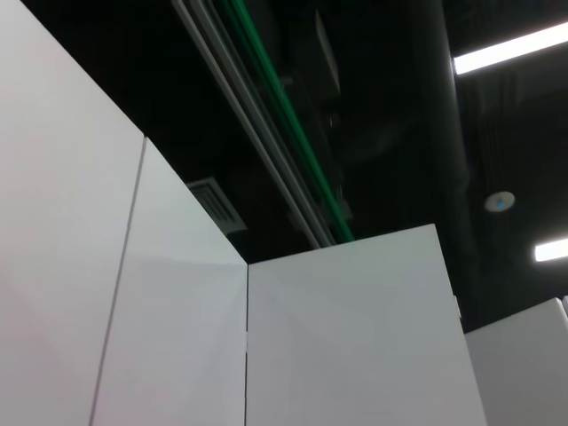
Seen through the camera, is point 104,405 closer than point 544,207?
Yes

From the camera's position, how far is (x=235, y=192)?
3618 mm

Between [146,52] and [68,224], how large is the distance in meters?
2.26

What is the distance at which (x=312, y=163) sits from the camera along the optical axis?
123.56 inches

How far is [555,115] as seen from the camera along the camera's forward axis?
365.2 cm

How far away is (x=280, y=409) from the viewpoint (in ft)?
3.17

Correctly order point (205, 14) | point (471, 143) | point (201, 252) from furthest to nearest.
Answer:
point (471, 143)
point (205, 14)
point (201, 252)

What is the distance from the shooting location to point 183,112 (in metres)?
3.03

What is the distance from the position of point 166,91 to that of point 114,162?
7.345 ft

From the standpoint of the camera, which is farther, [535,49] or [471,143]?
[471,143]

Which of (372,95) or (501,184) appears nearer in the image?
(372,95)

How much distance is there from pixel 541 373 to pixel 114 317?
4.064ft

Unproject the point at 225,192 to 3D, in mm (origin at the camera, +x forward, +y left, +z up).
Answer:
(3616, 350, 158)

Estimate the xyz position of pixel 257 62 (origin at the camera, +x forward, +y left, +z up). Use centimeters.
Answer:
(256.7, 9.6, 72.6)

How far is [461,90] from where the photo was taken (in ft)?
10.83

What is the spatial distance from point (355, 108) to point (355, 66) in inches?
12.45

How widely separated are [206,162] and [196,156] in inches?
3.09

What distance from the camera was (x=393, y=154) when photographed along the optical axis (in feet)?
12.04

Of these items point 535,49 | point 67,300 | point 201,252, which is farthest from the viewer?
point 535,49

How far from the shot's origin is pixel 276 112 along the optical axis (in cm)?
282.4

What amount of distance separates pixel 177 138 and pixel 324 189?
3.080 ft

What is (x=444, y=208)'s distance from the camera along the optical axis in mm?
4231

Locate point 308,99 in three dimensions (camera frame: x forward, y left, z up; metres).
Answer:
(3.045, -0.170, 0.653)
